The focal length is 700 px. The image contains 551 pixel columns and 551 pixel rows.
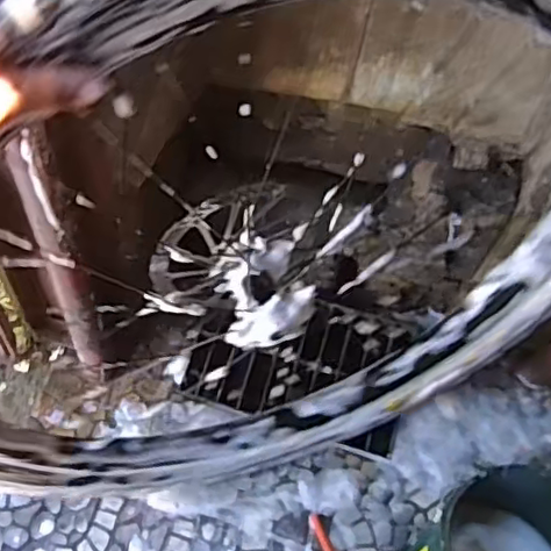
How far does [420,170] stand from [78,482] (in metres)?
0.545

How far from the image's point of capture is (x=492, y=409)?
1.000 m

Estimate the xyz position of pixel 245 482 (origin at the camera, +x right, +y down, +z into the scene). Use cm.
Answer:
(-4.3, 26.8, 90.9)

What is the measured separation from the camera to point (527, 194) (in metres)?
0.841

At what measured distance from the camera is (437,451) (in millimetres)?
966

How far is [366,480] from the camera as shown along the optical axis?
0.937m

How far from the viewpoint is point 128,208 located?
2.457ft

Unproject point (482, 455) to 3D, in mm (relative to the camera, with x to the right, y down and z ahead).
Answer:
(264, 236, 968)

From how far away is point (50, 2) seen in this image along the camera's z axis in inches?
12.62

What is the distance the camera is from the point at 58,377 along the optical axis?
3.067 feet

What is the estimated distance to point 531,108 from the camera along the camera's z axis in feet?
2.653

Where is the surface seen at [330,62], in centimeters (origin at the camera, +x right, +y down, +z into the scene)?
(5.6, -23.5, 79.3)

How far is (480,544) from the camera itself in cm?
83.3

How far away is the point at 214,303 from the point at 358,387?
0.851 ft

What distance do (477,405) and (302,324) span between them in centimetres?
44.8
